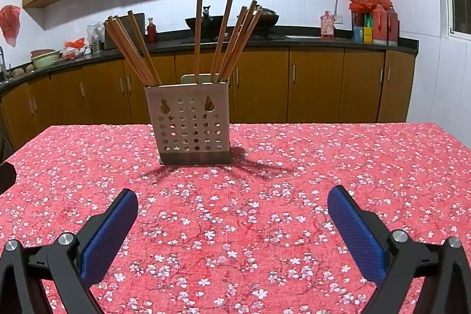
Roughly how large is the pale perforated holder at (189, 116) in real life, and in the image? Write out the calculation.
Real size ≈ 12.6 cm
Edge pixels: (152, 125), (229, 122)
Size in the image = √((229 − 152)² + (125 − 122)²) = 77 px
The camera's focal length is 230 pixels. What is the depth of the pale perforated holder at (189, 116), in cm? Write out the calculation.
Distance from the camera = focal length × real size ÷ size in the image = 230 × 12.6 ÷ 77 = 37.6 cm
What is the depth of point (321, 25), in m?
1.790
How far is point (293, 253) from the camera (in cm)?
21.5
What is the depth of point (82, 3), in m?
1.705
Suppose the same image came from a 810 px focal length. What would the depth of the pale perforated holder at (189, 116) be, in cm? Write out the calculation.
Distance from the camera = focal length × real size ÷ size in the image = 810 × 12.6 ÷ 77 = 132.5 cm
